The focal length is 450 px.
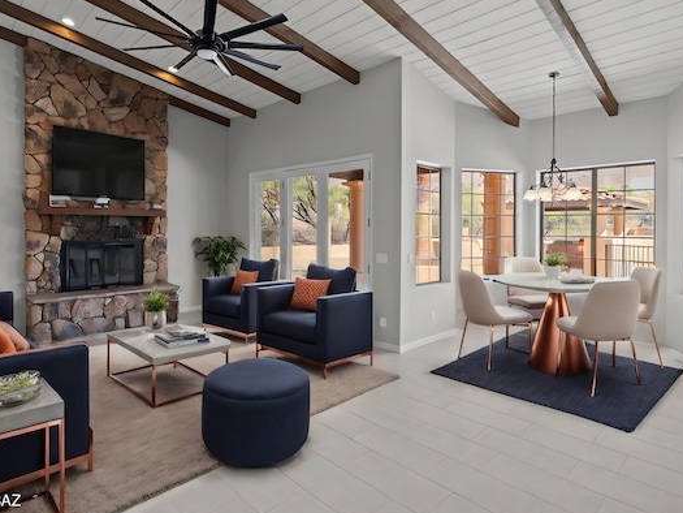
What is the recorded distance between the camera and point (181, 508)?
2.15 meters

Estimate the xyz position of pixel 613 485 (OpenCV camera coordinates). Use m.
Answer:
(1.44, 1.21, 2.46)

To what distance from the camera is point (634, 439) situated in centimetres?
298

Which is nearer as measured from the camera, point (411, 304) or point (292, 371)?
point (292, 371)

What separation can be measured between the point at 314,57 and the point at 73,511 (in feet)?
13.8

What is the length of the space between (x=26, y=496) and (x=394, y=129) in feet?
13.8

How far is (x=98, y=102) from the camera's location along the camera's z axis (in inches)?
228

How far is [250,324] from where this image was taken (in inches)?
197

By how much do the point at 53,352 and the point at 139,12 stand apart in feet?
11.9

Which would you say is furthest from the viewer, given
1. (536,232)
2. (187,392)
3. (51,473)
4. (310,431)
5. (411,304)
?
(536,232)

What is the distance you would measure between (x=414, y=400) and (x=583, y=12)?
11.0ft

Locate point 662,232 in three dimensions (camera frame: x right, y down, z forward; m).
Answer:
(3.70, -0.28, 5.32)

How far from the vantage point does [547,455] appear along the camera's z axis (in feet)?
9.06

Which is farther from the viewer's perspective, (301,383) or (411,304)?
(411,304)

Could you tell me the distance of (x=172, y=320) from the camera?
6.13 metres

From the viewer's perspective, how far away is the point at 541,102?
5.68m

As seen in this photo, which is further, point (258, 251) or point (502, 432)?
point (258, 251)

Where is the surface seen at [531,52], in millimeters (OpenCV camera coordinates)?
(1831, -1971, 4372)

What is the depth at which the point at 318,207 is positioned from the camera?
229 inches

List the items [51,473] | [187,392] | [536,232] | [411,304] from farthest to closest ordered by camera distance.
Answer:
[536,232] > [411,304] > [187,392] > [51,473]

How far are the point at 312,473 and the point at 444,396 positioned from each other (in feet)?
4.97

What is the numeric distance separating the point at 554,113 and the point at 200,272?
560 cm

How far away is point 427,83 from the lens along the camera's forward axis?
5096 millimetres
